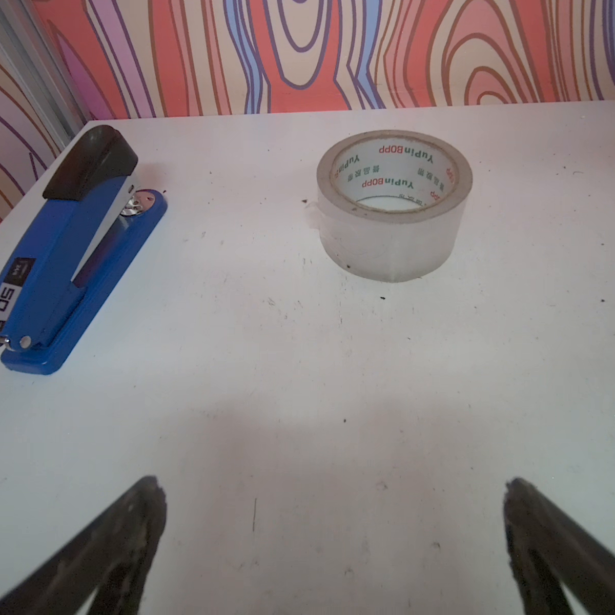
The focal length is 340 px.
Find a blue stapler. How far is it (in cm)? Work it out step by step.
Location: (67, 249)
Endpoints: (4, 346), (134, 152)
Span in pixels = sqrt((134 - 4)^2 + (346 - 152)^2) = 234 px
Real span: about 13.9 cm
Distance from the camera = focal length * real span / span in pixels = 340 * 13.9 / 234 = 20.2 cm
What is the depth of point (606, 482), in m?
0.150
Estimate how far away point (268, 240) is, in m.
0.251
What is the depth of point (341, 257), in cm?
22.5
